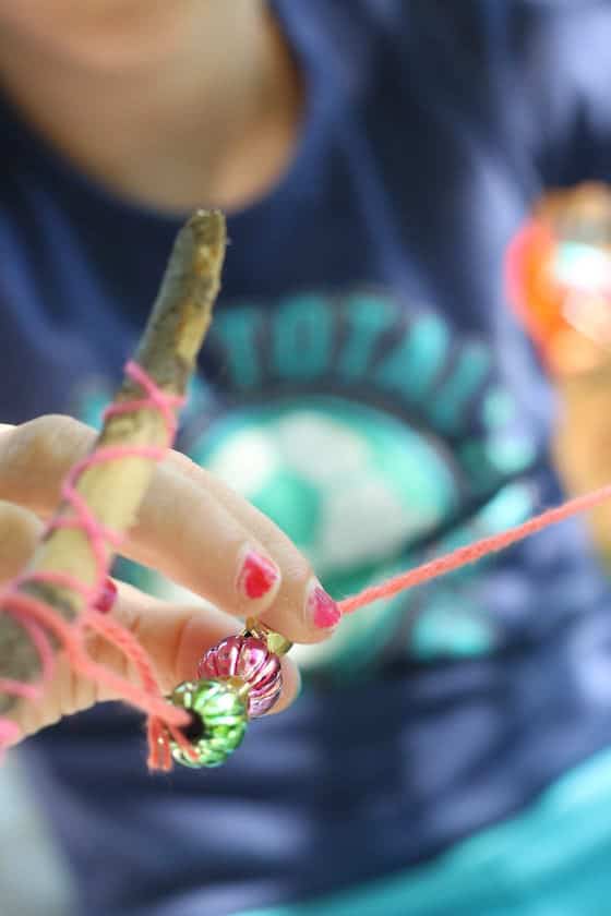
What is the distance between the camera and the small glass ornament bead near (211,720) in millimetres? A rough figure will do. Answer: 291
camera to the shiny pink ornament near (246,669) distance pls
Measure in millimetres. A rough figure will do. Answer: 308
Estimate depth: point (84,577). Measure in millimetres. A rough figure will do. Answer: 259
Check whether the distance from the camera to point (21,473) is below 600 mm. Yes or no? Answer: yes
Quick one: depth of point (56,593) in millimetres? A rough figure will do. Answer: 257
If I drew a straight line from the small glass ornament bead near (211,720) to the shiny pink ornament near (246,669), how long would it be in millimetres? A rough figure will do. Answer: 19
